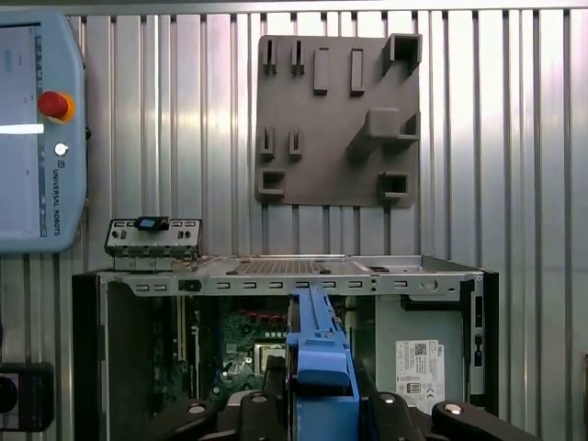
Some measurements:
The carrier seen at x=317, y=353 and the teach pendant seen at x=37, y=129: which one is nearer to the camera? carrier
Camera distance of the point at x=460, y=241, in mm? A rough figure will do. 474
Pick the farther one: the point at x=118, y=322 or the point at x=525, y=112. point at x=525, y=112
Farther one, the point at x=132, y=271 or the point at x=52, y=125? point at x=52, y=125
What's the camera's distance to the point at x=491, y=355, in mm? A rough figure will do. 304
